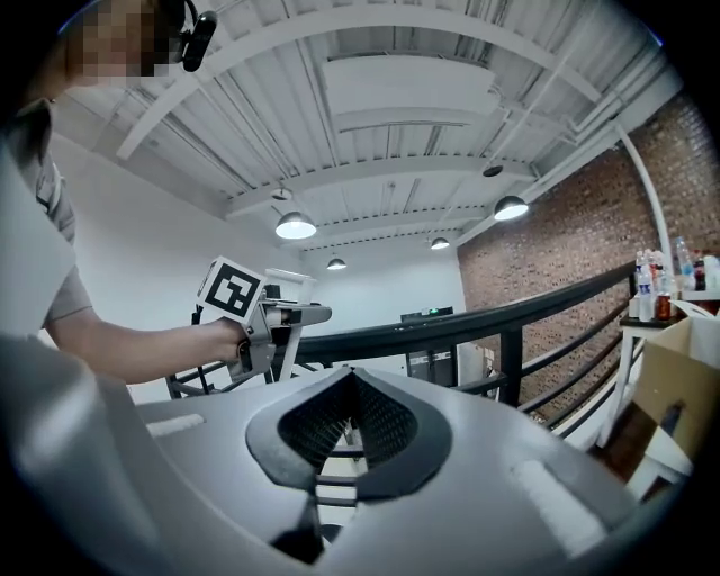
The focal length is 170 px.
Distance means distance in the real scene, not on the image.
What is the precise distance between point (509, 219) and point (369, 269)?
4.236 metres

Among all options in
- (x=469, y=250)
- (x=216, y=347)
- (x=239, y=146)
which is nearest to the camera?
(x=216, y=347)

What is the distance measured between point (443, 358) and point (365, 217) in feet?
18.152

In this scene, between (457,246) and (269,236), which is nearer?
(269,236)

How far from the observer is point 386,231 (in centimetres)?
517.9

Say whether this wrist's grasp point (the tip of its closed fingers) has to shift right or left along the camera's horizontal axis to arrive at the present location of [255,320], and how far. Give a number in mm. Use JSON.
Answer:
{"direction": "left", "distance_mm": 120}

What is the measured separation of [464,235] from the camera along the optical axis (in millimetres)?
4748

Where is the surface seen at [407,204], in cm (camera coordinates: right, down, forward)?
(119.3, -181.3, 359.7)

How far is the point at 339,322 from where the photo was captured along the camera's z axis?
18.791 ft

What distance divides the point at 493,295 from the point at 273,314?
18.015ft

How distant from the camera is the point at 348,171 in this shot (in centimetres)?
218.3

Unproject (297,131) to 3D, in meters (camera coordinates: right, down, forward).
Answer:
(-0.670, -1.760, 1.515)

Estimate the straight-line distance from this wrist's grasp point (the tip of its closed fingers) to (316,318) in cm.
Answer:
16.1

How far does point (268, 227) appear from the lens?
377.2 cm

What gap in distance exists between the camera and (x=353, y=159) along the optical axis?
6.958 ft

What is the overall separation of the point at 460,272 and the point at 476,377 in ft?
11.856

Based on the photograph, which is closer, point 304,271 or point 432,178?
point 432,178

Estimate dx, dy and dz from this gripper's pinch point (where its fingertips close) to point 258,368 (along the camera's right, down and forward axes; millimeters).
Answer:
(-133, 70, 104)

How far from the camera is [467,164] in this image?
6.640 feet

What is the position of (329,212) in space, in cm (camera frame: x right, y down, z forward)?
(-58.8, -157.9, 357.9)

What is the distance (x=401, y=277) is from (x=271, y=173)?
4706 millimetres

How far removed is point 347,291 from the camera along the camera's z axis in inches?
226.75

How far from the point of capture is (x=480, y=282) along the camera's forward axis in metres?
4.531

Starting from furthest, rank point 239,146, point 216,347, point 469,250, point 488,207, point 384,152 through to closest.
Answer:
point 469,250
point 488,207
point 384,152
point 239,146
point 216,347

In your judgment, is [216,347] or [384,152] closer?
[216,347]

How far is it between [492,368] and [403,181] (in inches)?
218.59

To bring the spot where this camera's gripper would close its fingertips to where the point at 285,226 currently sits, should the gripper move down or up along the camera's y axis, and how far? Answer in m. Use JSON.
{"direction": "up", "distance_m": 0.733}
